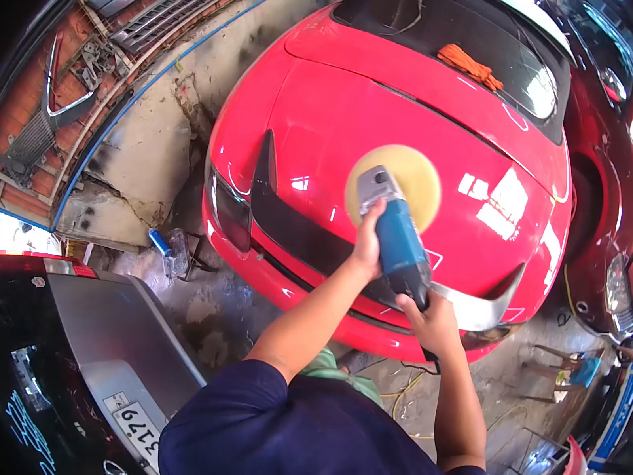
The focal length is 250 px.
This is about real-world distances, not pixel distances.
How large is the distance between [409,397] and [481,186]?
1.41m

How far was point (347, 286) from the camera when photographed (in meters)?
0.42

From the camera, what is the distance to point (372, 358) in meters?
1.30

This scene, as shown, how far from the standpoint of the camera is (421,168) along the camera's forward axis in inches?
18.52

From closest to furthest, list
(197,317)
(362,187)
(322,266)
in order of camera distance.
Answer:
(362,187)
(322,266)
(197,317)

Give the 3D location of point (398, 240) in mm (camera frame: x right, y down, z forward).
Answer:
(139, 5, 402)

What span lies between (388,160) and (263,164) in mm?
354

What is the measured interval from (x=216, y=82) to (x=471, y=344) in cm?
202.1

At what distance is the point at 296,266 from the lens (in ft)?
2.46

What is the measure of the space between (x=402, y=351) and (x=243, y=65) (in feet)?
6.59

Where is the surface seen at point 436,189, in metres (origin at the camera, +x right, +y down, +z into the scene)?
(0.258, -0.105, 0.478)

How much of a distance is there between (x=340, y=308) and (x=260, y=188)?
0.40 m

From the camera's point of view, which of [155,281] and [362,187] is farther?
[155,281]

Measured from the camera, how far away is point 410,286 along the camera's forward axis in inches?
15.26

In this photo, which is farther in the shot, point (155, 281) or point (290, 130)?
point (155, 281)

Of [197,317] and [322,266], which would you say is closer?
[322,266]

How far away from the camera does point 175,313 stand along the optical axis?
1.46 metres

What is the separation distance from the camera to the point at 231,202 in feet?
2.69

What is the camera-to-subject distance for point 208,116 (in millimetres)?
1476

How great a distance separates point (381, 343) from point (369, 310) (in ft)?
0.55

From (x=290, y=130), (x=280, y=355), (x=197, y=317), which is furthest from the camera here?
(x=197, y=317)

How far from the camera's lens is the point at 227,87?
1.43m

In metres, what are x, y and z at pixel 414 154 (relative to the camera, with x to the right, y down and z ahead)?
(0.209, -0.180, 0.475)
